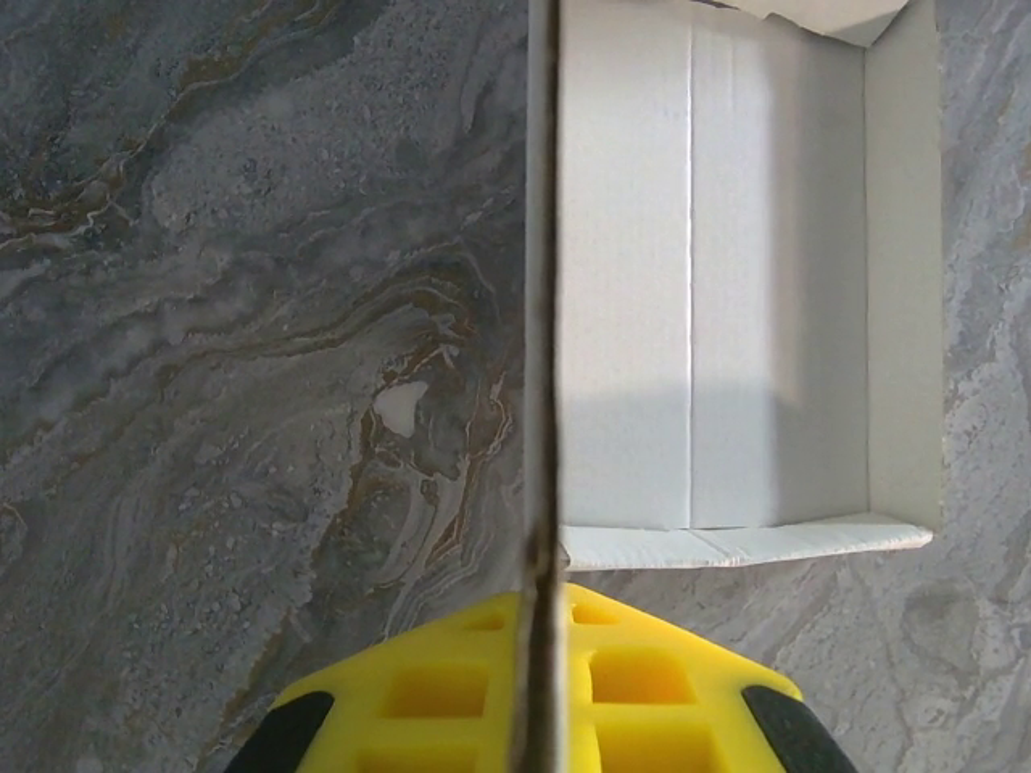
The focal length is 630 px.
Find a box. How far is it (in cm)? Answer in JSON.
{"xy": [749, 157], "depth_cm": 23.2}
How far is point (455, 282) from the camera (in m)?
0.242
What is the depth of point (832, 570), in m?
0.236
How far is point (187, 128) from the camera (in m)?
0.245
